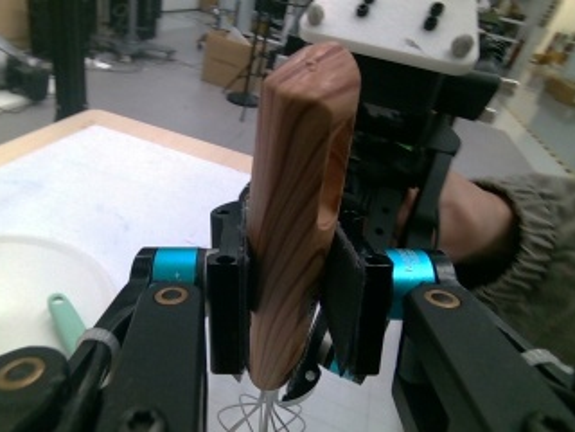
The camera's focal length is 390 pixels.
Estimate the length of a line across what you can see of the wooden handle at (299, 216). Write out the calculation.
Actual size ≈ 1.9 cm
Edge pixels: (248, 209), (335, 221)
Apparent size = √((335 − 248)² + (221 − 209)²) = 88 px
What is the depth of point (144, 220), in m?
0.443
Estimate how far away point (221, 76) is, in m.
2.855
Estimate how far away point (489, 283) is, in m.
0.242
